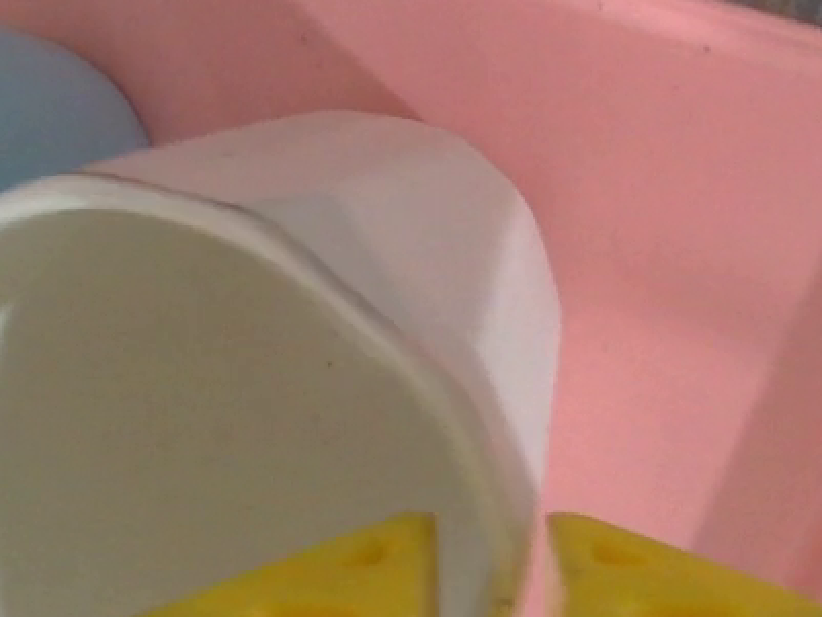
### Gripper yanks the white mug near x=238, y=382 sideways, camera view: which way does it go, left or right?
right

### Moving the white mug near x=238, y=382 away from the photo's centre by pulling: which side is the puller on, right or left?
left

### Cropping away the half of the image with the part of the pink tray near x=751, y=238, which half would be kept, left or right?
left

